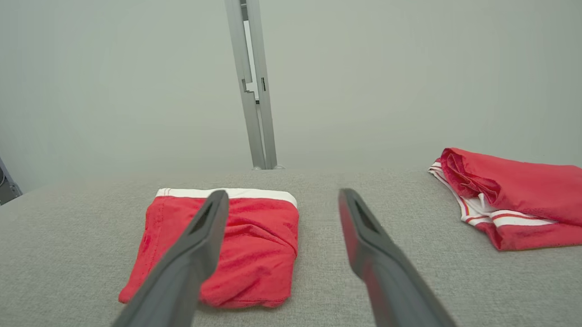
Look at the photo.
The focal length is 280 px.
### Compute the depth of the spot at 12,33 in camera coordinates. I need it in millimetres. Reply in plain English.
Looks like 769 mm.

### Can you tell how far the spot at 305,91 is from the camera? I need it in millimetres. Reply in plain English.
It's about 766 mm away.

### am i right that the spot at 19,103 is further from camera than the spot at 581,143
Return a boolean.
true

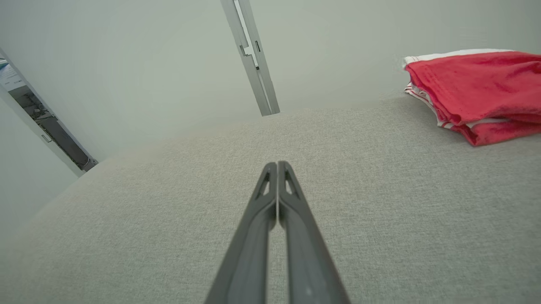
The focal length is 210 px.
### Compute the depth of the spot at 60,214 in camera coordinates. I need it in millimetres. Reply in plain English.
Looks like 405 mm.

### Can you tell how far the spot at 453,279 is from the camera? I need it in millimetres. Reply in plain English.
It's about 148 mm away.

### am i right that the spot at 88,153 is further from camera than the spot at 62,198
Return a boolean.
true

